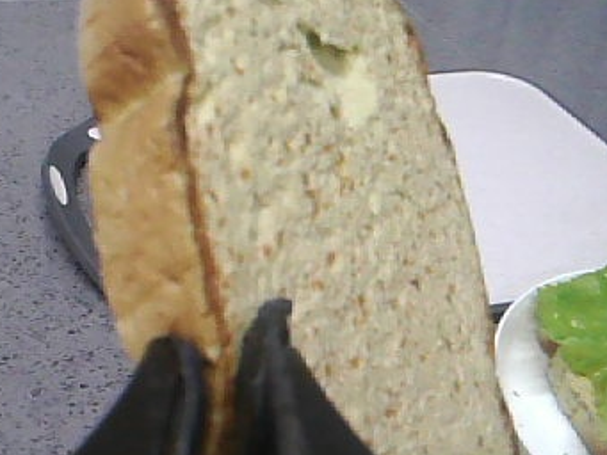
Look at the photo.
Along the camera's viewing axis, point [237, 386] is 11.6 cm out.
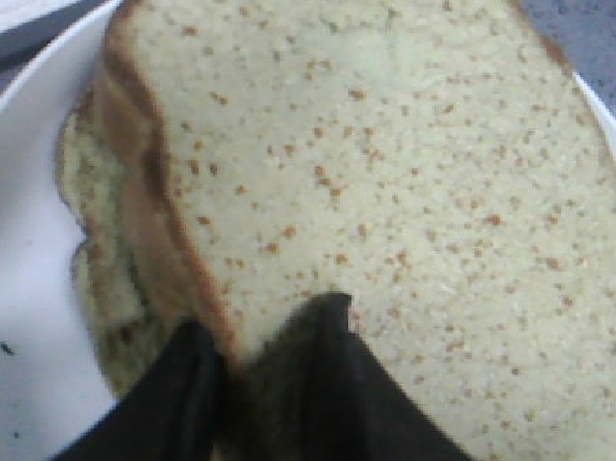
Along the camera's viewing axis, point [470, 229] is 13.6 cm out.
